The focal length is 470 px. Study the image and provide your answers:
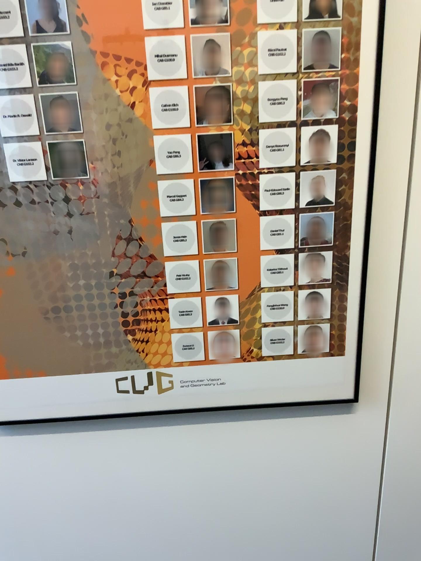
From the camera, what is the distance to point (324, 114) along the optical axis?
942 millimetres

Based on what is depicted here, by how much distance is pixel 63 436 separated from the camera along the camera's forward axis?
1.19 metres

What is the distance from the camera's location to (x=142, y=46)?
88 cm

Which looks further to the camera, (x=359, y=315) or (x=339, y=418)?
(x=339, y=418)

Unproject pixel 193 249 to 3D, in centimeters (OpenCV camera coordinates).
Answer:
(-4, -5, 102)

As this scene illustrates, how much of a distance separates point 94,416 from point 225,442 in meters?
0.34

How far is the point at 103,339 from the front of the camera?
3.56 feet

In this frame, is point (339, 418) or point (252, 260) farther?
point (339, 418)

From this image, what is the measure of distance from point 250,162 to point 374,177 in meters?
0.28

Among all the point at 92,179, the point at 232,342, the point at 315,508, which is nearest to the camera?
the point at 92,179

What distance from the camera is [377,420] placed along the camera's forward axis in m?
1.22

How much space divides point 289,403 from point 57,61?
36.4 inches

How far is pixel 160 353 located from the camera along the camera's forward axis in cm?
110

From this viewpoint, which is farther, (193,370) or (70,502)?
(70,502)

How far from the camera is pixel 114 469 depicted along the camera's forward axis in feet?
4.03

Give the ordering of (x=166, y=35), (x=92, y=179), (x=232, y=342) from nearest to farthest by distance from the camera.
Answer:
1. (x=166, y=35)
2. (x=92, y=179)
3. (x=232, y=342)

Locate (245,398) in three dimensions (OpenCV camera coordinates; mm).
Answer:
(89, 308, 1157)

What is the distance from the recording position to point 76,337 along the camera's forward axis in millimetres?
1083

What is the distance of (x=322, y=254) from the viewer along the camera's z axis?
40.9 inches

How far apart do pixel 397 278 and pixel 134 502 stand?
90 centimetres

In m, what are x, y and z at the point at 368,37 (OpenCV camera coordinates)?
(0.31, -0.46, 0.90)

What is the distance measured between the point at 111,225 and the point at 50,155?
0.18m

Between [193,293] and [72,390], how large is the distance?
0.38 metres
